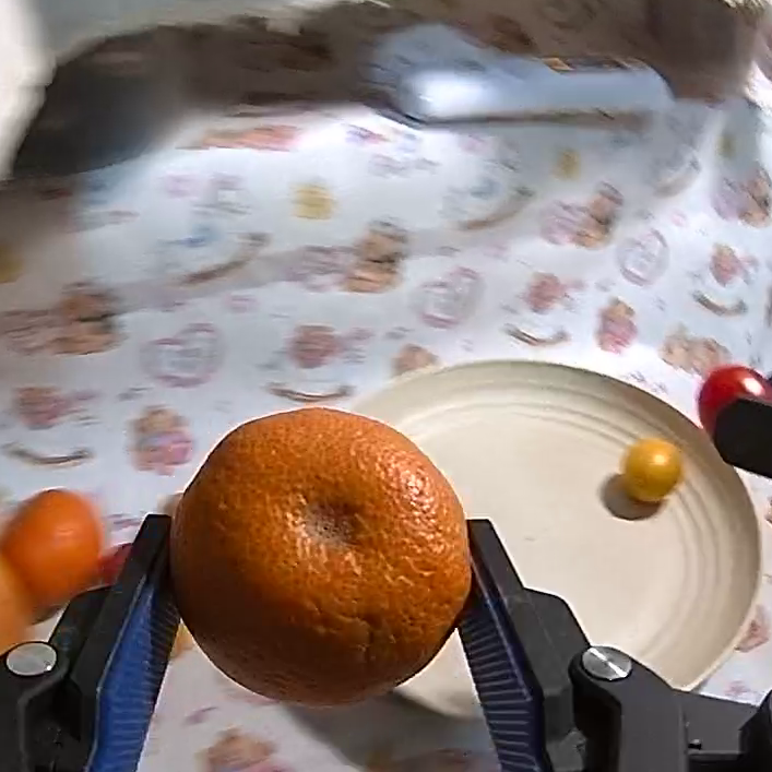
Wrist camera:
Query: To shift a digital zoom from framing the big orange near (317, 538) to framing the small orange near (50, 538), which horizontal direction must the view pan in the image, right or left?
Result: Left
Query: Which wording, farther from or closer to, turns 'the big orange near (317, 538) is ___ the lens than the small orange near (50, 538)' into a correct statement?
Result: Closer to
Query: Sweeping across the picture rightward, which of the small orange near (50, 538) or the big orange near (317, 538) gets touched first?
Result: The small orange
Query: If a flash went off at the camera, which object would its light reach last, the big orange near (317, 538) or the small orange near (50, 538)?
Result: The small orange
